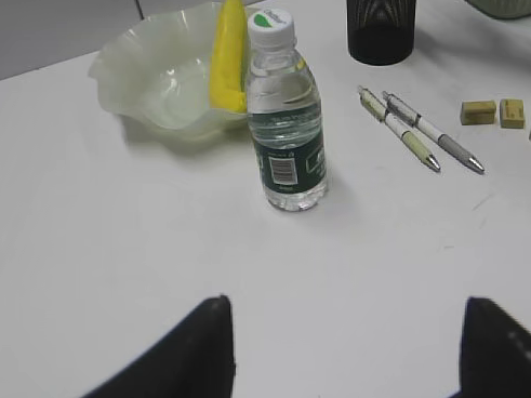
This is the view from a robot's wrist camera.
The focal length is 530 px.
Is the bottle less than 3 centimetres wide from edge to edge? Reply YES or NO. NO.
How should the bottle near <283, 101> be displaced, using the camera's left/right, up/down and forward/back directions, so that it sits where the yellow banana near <226, 93> is? (in cm) Left 6.9 centimetres, up 3.1 centimetres and forward 13.7 centimetres.
